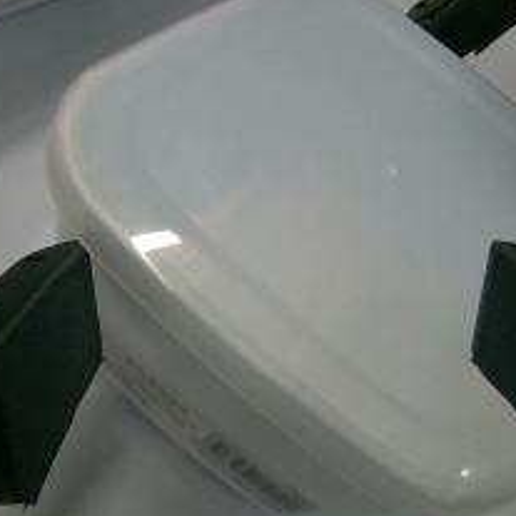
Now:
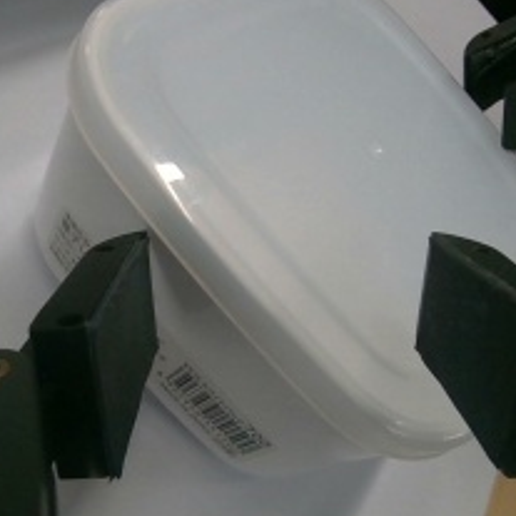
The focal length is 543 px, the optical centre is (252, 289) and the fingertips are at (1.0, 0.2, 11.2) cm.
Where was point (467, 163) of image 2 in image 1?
[504, 168]
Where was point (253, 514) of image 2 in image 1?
out of view
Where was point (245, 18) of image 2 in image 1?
[227, 59]
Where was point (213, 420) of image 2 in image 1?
[255, 483]
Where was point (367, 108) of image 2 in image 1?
[371, 126]
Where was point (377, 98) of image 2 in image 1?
[382, 112]
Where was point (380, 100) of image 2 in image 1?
[385, 114]
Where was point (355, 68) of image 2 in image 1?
[354, 85]
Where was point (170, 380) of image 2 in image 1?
[205, 446]
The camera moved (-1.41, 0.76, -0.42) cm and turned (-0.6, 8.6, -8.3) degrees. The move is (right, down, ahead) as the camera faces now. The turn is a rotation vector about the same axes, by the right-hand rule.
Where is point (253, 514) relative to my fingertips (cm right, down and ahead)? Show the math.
Same point in image 1: out of view, so can't triangulate
Estimated depth ~ 14.2 cm
Right of the camera = (x - centre x) * depth / focal length = (253 - 252) * 14.2 / 543 = 0.0 cm
Down from the camera = (y - centre y) * depth / focal length = (514 - 289) * 14.2 / 543 = 5.9 cm
From the fingertips = (right, down, depth) - fingertips = (0.0, 5.9, 14.2) - (1.0, 0.2, 11.2) = (-1.0, 5.7, 3.0) cm
Would the fingertips close on that exact spot? no
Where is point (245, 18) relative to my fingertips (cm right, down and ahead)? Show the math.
Same point in image 1: (227, 59)
Lens distortion: small
Corrected for the turn = (227, 59) rotated by (0.6, -8.6, 8.3) degrees = (179, 42)
Parallax in x = 179 - 245 = -66 px
Pixels from centre = 179 - 252 = -73 px
Depth = (focal length * move right - pixels from centre * move ahead) / parallax = (543 * (-1.41) - (-73) * (-0.42)) / (-66) = (-765.63 - 30.66) / (-66) = -796.29 / (-66) = 12.1 cm
Right of the camera = (x - centre x) * depth / focal length = (245 - 252) * 12.1 / 543 = -0.2 cm
Down from the camera = (y - centre y) * depth / focal length = (18 - 289) * 12.1 / 543 = -6.0 cm
From the fingertips = (right, down, depth) - fingertips = (-0.2, -6.0, 12.1) - (1.0, 0.2, 11.2) = (-1.2, -6.2, 0.9) cm
Would the fingertips close on that exact spot? no
